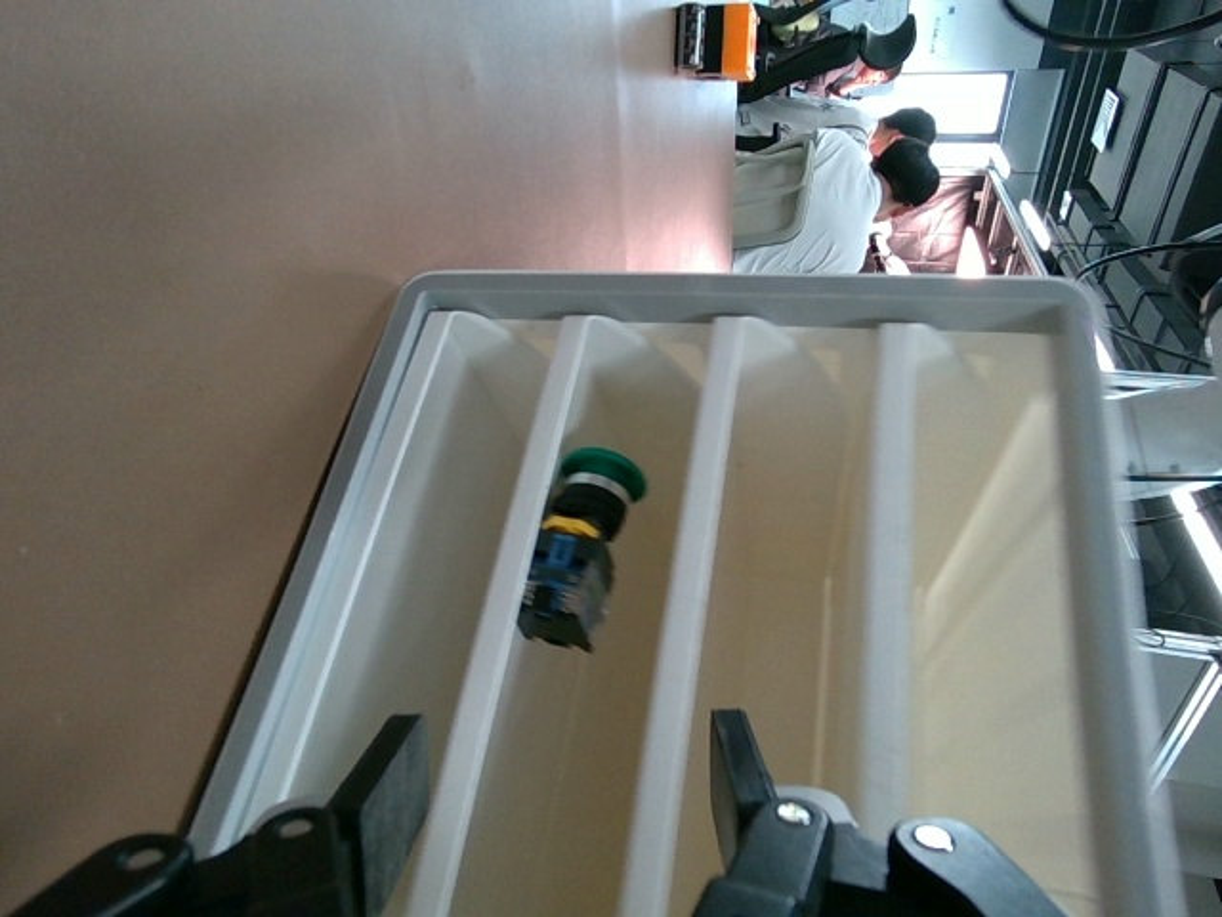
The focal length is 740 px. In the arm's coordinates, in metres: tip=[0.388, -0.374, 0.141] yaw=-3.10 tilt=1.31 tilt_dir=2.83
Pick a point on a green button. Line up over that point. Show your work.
Green button: pixel (573, 554)
Going straight down, the gripper lands at: (77, 644)
Error right in the picture ≈ 0.111 m
Error up in the picture ≈ -0.022 m (measured parallel to the ground, though from here the point appears above the landing spot)
Picture right, in the arm's axes = (cos(yaw), sin(yaw)) = (cos(-3.10), sin(-3.10)) = (-0.999, -0.042)
Picture up, in the arm's axes = (-sin(yaw), cos(yaw)) = (0.042, -0.999)
Move = error right * picture right + error up * picture up = 0.111 * (-0.999, -0.042) + (-0.022) * (0.042, -0.999) = (-0.112, 0.017) m
Target = tip + move = (0.388, -0.374) + (-0.112, 0.017) = (0.276, -0.357) m
Distance to move = sqrt((-0.112)^2 + 0.017^2) = 0.113 m
Already lined up (within 0.02 m)? 0.113 >= 0.02, so no
